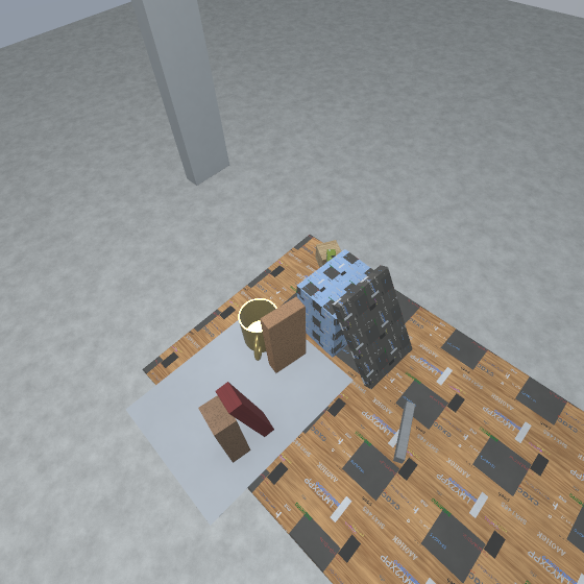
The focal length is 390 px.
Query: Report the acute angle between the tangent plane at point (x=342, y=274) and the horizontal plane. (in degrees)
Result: 0 degrees
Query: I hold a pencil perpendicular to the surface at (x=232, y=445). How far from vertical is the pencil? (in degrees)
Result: 90 degrees
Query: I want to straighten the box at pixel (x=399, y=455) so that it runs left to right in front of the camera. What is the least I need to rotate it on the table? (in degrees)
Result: 70 degrees
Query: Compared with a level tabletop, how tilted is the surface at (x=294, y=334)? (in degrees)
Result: 90 degrees
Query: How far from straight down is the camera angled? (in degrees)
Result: 36 degrees
